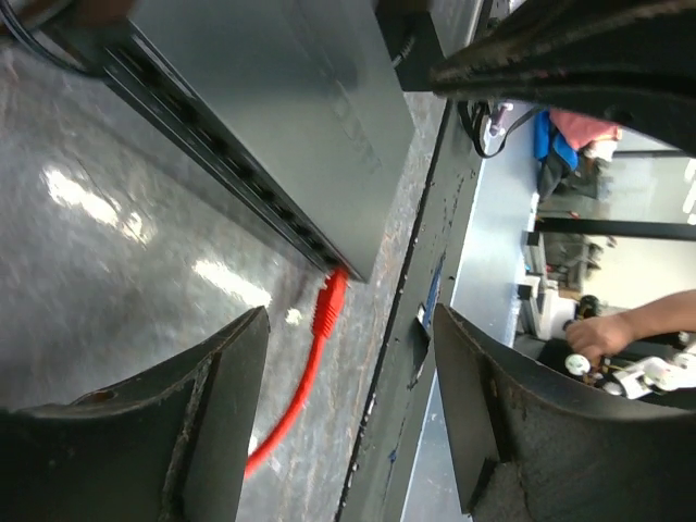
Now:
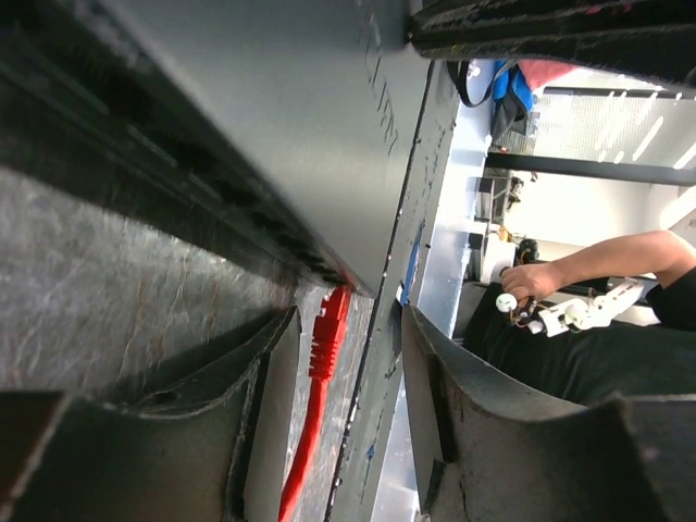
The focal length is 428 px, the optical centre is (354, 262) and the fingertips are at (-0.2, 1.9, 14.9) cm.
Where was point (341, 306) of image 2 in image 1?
[338, 279]
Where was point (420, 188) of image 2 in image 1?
[438, 225]
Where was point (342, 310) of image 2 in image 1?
[339, 282]
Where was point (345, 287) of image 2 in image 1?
[340, 268]
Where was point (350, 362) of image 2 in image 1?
[365, 356]
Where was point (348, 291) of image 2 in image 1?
[344, 270]
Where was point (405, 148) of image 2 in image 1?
[392, 174]
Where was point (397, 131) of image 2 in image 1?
[380, 159]
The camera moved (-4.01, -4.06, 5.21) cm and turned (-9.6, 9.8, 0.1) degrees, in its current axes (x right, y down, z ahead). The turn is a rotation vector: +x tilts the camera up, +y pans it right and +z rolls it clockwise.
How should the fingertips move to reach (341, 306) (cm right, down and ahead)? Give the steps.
Same point in image 1: (338, 279)
Lens distortion: small
With the camera's turn undone = (338, 279) rotated by (9.6, -9.8, -0.1) degrees = (263, 206)
Disparity in y = 206 − 306 = -100 px
Pixels from centre = 206 − 262 = -56 px
Depth = (focal length × move down − pixels from centre × move ahead) ÷ disparity = (428 × (-4.06) − (-56) × 5.21) ÷ (-100) = (-1737.68 − (-291.76)) ÷ (-100) = -1445.92 ÷ (-100) = 14.5 cm
Right of the camera = (x − centre x) × depth ÷ focal length = (341 − 354) × 14.5 ÷ 428 = -0.4 cm
Down from the camera = (y − centre y) × depth ÷ focal length = (306 − 262) × 14.5 ÷ 428 = 1.5 cm
Offset = (right, down, depth) − fingertips = (-0.4, 1.5, 14.5) − (-0.2, 1.9, 14.9) = (-0.2, -0.4, -0.4) cm
Would closing now pinch that exact spot? yes
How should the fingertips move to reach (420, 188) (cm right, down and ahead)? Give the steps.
Same point in image 1: (438, 225)
Lens distortion: small
With the camera's turn undone = (438, 225) rotated by (9.6, -9.8, -0.1) degrees = (365, 152)
Disparity in x = 365 − 420 = -55 px
Pixels from centre = 365 − 354 = 11 px
Depth = (focal length × move right − pixels from centre × move ahead) ÷ disparity = (428 × (-4.01) − 11 × 5.21) ÷ (-55) = (-1716.28 − 57.31) ÷ (-55) = -1773.59 ÷ (-55) = 32.2 cm
Right of the camera = (x − centre x) × depth ÷ focal length = (420 − 354) × 32.2 ÷ 428 = 5.0 cm
Down from the camera = (y − centre y) × depth ÷ focal length = (188 − 262) × 32.2 ÷ 428 = -5.6 cm
Offset = (right, down, depth) − fingertips = (5.0, -5.6, 32.2) − (-0.2, 1.9, 14.9) = (5.2, -7.5, 17.3) cm
Would closing now pinch that exact spot? no
